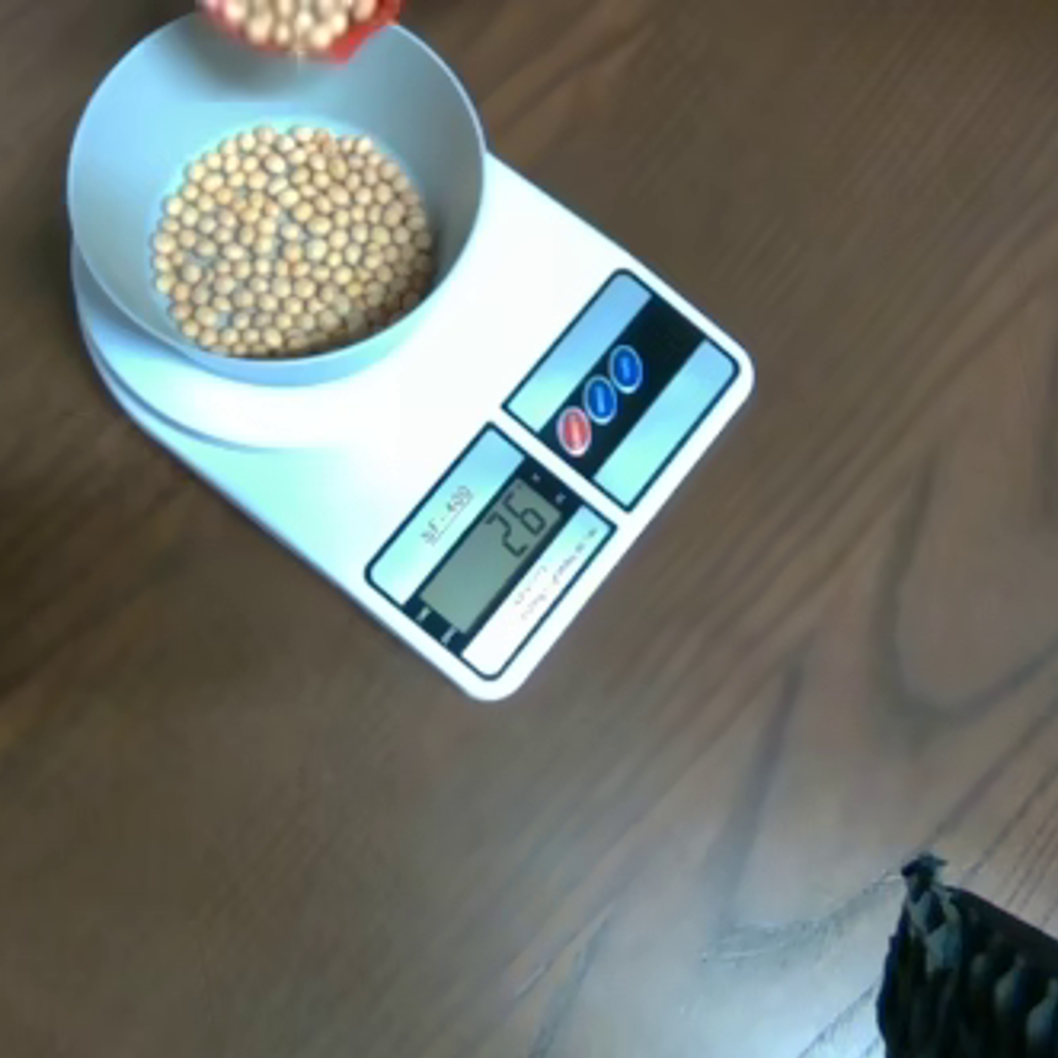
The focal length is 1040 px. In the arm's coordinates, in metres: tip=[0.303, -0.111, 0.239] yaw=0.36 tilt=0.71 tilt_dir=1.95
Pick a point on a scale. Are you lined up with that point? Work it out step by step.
Scale: pixel (458, 474)
Where the gripper would land, going straight down: (407, 871)
Error right in the picture ≈ 0.015 m
Error up in the picture ≈ 0.126 m
Picture right, in the arm's axes = (cos(yaw), sin(yaw)) = (cos(0.36), sin(0.36)) = (0.936, 0.352)
Picture up, in the arm's axes = (-sin(yaw), cos(yaw)) = (-0.352, 0.936)
Move = error right · picture right + error up · picture up = 0.015 · (0.936, 0.352) + 0.126 · (-0.352, 0.936) = (-0.030, 0.123) m
New position = tip + move = (0.303, -0.111) + (-0.030, 0.123) = (0.273, 0.012) m
Distance to move = √((-0.030)² + 0.123²) = 0.127 m
Lined up (within 0.02 m)? 0.127 ≥ 0.02, so no
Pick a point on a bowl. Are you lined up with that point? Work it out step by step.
Bowl: pixel (190, 91)
Where the gripper would land, going straight down: (407, 871)
Error right in the picture ≈ -0.071 m
Error up in the picture ≈ 0.234 m
Picture right, in the arm's axes = (cos(yaw), sin(yaw)) = (cos(0.36), sin(0.36)) = (0.936, 0.352)
Picture up, in the arm's axes = (-sin(yaw), cos(yaw)) = (-0.352, 0.936)
Move = error right · picture right + error up · picture up = -0.071 · (0.936, 0.352) + 0.234 · (-0.352, 0.936) = (-0.149, 0.194) m
New position = tip + move = (0.303, -0.111) + (-0.149, 0.194) = (0.154, 0.083) m
Distance to move = √((-0.149)² + 0.194²) = 0.245 m
Lined up (within 0.02 m)? 0.245 ≥ 0.02, so no
